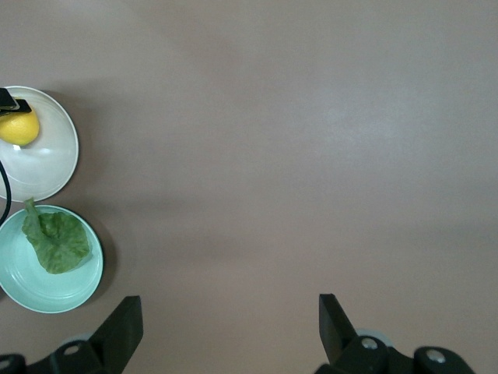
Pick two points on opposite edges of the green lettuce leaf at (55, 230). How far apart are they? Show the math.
Physical span ≈ 9.7 cm
Opposite edges: (32, 244), (77, 219)
Apparent span = sqrt((77 - 32)^2 + (244 - 219)^2) = 51 px
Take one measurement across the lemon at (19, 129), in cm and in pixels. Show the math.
Physical span ≈ 5.3 cm
Opposite edges: (16, 113), (22, 145)
Apparent span = sqrt((22 - 16)^2 + (145 - 113)^2) = 33 px
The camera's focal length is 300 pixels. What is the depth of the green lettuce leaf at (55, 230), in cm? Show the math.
Distance from the camera = focal length * physical span / apparent span = 300 * 9.7 / 51 = 57.1 cm
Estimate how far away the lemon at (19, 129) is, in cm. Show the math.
Distance from the camera = focal length * physical span / apparent span = 300 * 5.3 / 33 = 48.2 cm
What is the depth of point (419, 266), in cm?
54.7
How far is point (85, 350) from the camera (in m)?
0.103
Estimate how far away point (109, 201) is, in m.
0.546
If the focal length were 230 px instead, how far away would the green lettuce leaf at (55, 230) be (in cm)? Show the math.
Distance from the camera = focal length * physical span / apparent span = 230 * 9.7 / 51 = 43.7 cm
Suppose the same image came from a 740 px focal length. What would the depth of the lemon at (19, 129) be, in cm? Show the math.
Distance from the camera = focal length * physical span / apparent span = 740 * 5.3 / 33 = 118.8 cm
